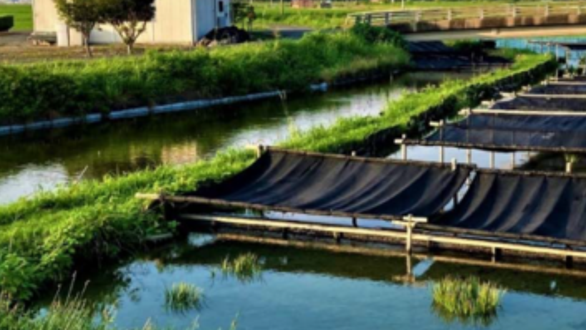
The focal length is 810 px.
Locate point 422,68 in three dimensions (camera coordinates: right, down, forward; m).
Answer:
(6.96, -5.18, 43.30)

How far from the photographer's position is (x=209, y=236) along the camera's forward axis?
1233cm

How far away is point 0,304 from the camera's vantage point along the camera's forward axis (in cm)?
690

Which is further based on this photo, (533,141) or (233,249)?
(533,141)

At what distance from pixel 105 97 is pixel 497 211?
17.1 m

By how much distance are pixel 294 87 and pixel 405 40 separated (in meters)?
15.3

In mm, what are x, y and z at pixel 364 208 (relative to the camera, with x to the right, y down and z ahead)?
(994, 600, 11300)

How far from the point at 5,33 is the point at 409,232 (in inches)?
1557

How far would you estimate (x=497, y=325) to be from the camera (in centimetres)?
862

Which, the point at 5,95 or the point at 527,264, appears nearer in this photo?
the point at 527,264

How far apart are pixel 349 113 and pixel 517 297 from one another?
1682 centimetres

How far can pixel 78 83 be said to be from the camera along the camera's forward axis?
2464cm

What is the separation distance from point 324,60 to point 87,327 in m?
30.3

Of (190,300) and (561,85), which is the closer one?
(190,300)

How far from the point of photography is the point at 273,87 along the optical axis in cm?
3126

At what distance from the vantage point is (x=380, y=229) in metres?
11.1

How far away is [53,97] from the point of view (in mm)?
23678

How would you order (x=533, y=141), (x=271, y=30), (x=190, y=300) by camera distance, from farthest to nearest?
(x=271, y=30) > (x=533, y=141) > (x=190, y=300)

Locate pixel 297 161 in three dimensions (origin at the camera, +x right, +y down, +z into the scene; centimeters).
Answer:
(8, -5, 1303)

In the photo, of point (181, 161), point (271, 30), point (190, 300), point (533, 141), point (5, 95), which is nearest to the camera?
point (190, 300)

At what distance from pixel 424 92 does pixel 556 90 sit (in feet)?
24.5

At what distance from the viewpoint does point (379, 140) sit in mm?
18243

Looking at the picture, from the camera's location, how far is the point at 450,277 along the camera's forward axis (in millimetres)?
10002
